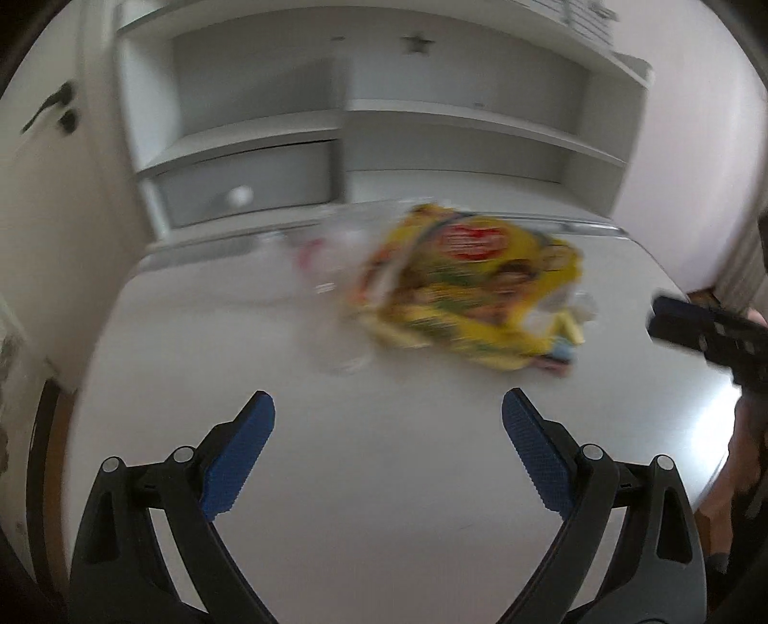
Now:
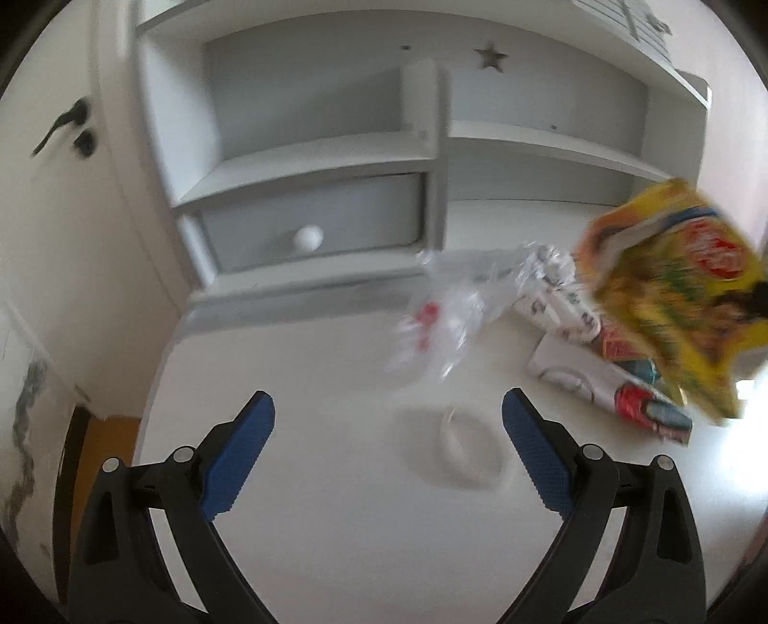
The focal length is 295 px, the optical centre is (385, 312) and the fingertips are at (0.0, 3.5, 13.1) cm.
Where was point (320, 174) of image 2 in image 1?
[253, 143]
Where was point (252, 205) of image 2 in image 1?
[199, 170]
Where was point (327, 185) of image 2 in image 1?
[256, 153]
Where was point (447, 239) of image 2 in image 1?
[352, 195]
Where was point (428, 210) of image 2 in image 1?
[336, 172]
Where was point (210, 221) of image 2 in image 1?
[166, 183]
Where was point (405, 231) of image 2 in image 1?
[319, 190]
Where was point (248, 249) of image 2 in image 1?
[195, 207]
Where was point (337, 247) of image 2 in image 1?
[265, 205]
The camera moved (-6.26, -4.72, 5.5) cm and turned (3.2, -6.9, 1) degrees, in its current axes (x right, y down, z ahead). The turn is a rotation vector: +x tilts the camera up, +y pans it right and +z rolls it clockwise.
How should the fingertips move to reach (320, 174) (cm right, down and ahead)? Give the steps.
In image 1: (253, 143)
Lens distortion: too large to triangulate
Depth by eye ≈ 23.1 cm
Right of the camera ≈ -5.6 cm
Down from the camera ≈ -11.9 cm
From the fingertips = (right, down, depth) - fingertips = (-5.6, -11.9, 23.1) - (0.0, 3.5, 13.1) = (-5.6, -15.4, 10.0) cm
Between the fingers? no
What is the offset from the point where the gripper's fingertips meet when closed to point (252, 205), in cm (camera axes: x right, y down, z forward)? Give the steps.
In image 1: (199, 170)
Lens distortion: too large to triangulate
Depth by eye ≈ 25.0 cm
Right of the camera ≈ -12.8 cm
Down from the camera ≈ -10.3 cm
From the fingertips = (right, down, depth) - fingertips = (-12.8, -10.3, 25.0) - (0.0, 3.5, 13.1) = (-12.8, -13.8, 11.9) cm
Between the fingers? no
